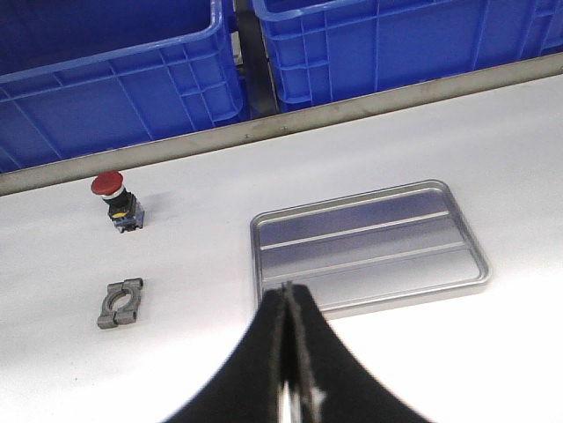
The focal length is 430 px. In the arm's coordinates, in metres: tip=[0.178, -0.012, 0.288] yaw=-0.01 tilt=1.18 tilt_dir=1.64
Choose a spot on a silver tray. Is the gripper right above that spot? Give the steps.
Silver tray: at (393, 247)
Where the gripper would land: below the picture
Offset right in the picture ≈ 0.063 m
Offset up in the picture ≈ 0.238 m
Picture right, in the arm's axes = (cos(yaw), sin(yaw)) = (cos(-0.01), sin(-0.01)) = (1.000, -0.010)
Picture up, in the arm's axes = (-sin(yaw), cos(yaw)) = (0.010, 1.000)
Move = offset right × picture right + offset up × picture up = 0.063 × (1.000, -0.010) + 0.238 × (0.010, 1.000) = (0.065, 0.237) m
Goal = tip + move = (0.178, -0.012) + (0.065, 0.237) = (0.243, 0.225) m
Distance to move = √(0.065² + 0.237²) = 0.246 m
Lined up (within 0.02 m)? 0.246 ≥ 0.02, so no
